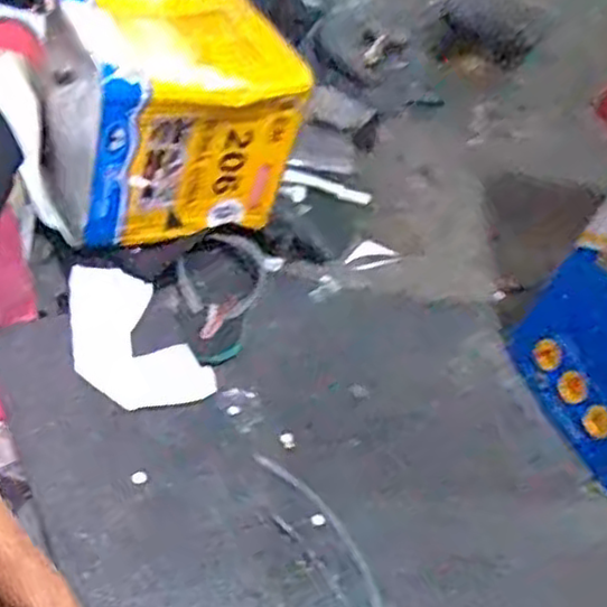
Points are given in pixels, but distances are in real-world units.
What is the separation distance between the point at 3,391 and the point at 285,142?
1.464 ft

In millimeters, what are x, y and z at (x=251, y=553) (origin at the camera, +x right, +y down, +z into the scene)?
(-51, 241, 757)

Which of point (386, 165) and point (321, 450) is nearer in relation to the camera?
point (321, 450)

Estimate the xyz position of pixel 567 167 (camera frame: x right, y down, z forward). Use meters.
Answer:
(0.375, -0.198, 1.297)

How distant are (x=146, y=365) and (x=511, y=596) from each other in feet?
1.46

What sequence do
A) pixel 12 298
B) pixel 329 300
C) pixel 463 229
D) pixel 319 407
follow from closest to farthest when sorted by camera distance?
1. pixel 12 298
2. pixel 319 407
3. pixel 329 300
4. pixel 463 229

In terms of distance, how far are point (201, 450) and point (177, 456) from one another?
2.6cm

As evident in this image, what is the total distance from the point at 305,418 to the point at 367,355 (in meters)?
0.14

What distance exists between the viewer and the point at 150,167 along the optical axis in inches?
35.76

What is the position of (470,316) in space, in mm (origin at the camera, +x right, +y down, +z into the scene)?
(212, 19, 1120)

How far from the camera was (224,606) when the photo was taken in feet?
2.34

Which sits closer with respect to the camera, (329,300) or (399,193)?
(329,300)

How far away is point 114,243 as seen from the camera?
94.9 centimetres

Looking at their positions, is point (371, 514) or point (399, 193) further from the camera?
point (399, 193)

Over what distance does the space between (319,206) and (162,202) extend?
11.72 inches

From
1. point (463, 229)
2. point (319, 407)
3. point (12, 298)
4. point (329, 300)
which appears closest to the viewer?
point (12, 298)

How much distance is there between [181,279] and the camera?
95.9 centimetres

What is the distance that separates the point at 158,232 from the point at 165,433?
28.5 cm

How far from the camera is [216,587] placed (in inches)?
28.36

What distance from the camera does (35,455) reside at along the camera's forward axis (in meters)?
0.76

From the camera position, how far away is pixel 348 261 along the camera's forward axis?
3.692ft

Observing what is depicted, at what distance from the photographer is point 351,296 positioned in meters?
1.07

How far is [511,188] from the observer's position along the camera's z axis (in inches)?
51.87
